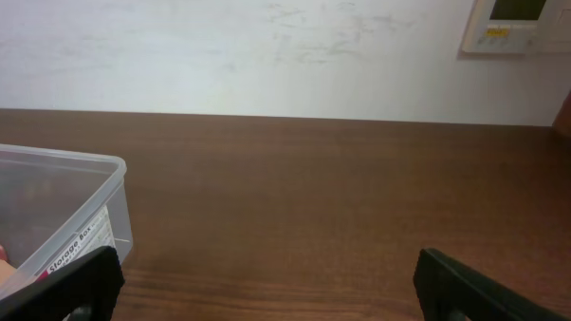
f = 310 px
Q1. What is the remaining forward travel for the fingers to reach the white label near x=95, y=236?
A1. 11.8 centimeters forward.

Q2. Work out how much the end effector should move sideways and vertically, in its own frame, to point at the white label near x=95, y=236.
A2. Move the gripper 13.5 centimeters to the left and 9.2 centimeters down.

